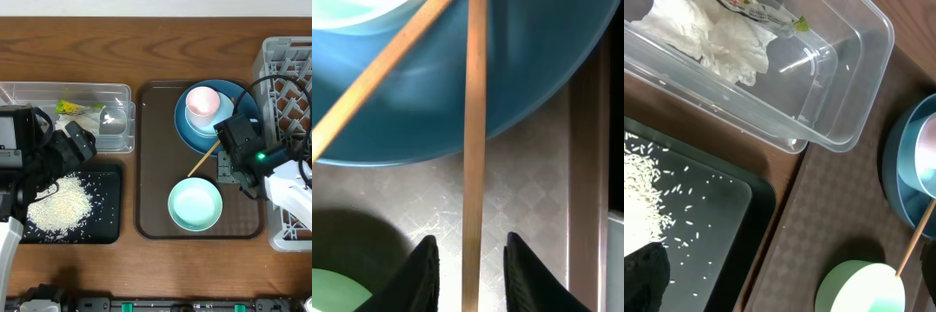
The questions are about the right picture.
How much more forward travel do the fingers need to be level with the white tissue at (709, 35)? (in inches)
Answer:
7.4 inches along the approach axis.
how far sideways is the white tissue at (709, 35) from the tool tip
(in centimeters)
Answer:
For the white tissue at (709, 35): 7.1 centimeters to the left.
